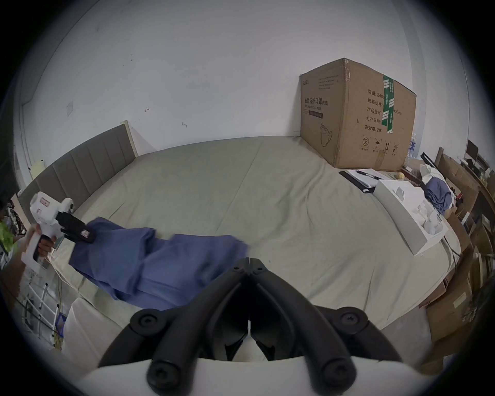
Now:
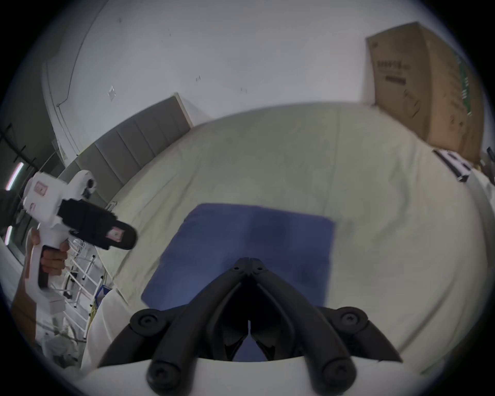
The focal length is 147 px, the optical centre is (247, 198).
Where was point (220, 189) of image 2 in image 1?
[153, 218]
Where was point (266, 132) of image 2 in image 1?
[194, 170]
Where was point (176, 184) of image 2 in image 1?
[122, 213]
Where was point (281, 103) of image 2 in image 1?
[215, 138]
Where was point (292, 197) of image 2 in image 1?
[198, 222]
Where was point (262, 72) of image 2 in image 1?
[201, 109]
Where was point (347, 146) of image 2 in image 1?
[250, 181]
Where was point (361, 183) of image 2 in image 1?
[250, 209]
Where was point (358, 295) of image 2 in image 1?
hidden
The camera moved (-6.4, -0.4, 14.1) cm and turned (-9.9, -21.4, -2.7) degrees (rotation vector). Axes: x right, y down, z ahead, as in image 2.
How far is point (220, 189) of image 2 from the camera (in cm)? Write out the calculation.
In image 1: (153, 218)
Lens distortion: too large to triangulate
Depth ≈ 32.8 cm
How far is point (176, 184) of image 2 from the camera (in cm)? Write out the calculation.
In image 1: (122, 213)
Lens distortion: too large to triangulate
Depth ≈ 41.9 cm
